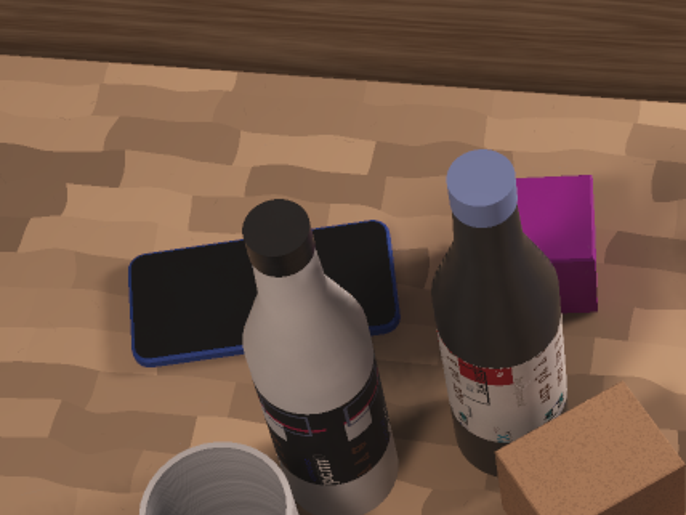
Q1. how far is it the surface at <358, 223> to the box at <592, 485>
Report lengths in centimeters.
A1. About 23.6 centimeters

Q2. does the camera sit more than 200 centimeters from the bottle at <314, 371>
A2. No

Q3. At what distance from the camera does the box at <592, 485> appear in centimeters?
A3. About 106.9 centimeters

